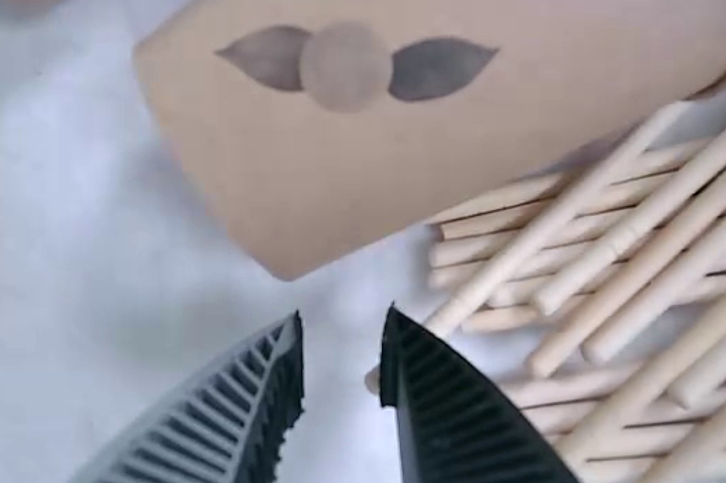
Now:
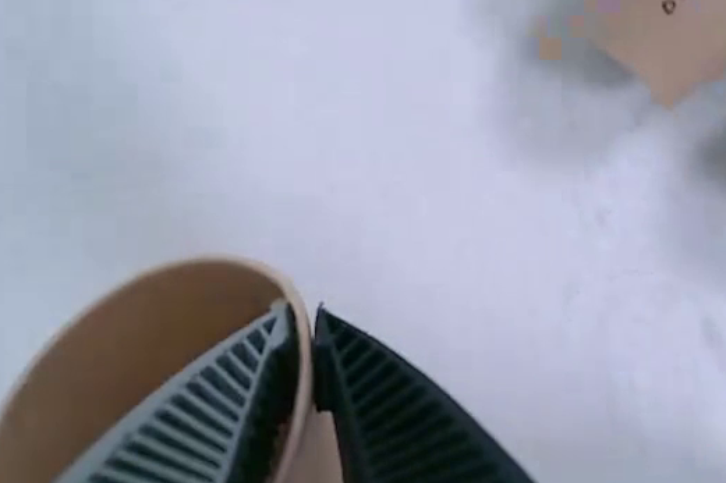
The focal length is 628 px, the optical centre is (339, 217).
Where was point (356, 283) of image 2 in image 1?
out of view
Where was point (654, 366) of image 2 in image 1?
out of view
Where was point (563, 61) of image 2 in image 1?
out of view
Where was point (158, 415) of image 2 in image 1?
on the gripper
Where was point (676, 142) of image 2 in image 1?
[88, 100]
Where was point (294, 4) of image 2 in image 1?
out of view
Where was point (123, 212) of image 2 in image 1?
out of view
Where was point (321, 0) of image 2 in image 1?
out of view
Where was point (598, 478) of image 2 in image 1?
out of view
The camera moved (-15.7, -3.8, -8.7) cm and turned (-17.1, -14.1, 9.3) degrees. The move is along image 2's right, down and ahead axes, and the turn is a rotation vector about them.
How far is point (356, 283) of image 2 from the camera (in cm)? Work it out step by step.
Match in image 1: out of view, so can't triangulate
Estimated depth ≈ 28.7 cm
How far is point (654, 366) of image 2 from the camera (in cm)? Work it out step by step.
Match in image 1: out of view, so can't triangulate
Estimated depth ≈ 25.3 cm
